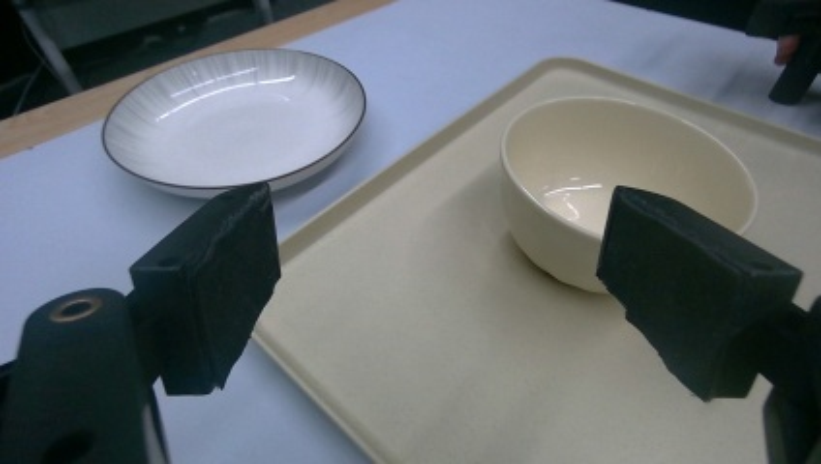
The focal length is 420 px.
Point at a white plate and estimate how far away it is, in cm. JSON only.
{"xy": [246, 116], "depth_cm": 33.9}
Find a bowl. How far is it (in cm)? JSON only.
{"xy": [585, 145], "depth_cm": 26.8}
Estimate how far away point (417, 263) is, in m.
0.245
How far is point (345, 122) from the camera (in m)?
0.317
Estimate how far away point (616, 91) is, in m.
0.381
